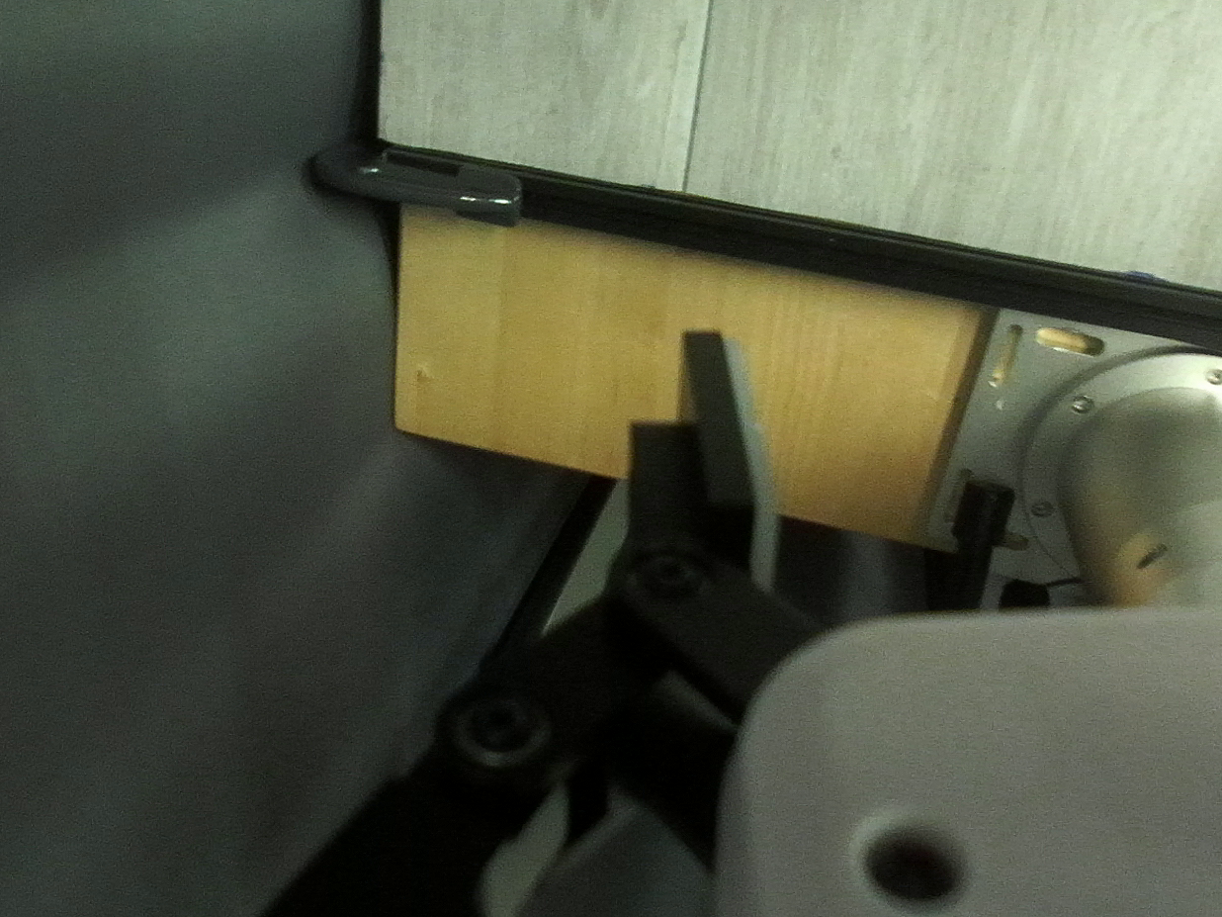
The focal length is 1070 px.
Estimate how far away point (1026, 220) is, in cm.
47.3
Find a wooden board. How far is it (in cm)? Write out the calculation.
Pixel: (546, 310)
Endpoints: (400, 310), (954, 426)
Size in pixels = sqrt((954 - 400)^2 + (426 - 310)^2) = 566 px
True size ≈ 29.0 cm
Distance from the camera = focal length * true size / size in pixels = 1070 * 29.0 / 566 = 54.8 cm
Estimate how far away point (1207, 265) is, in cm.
46.1
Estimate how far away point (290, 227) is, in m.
0.49
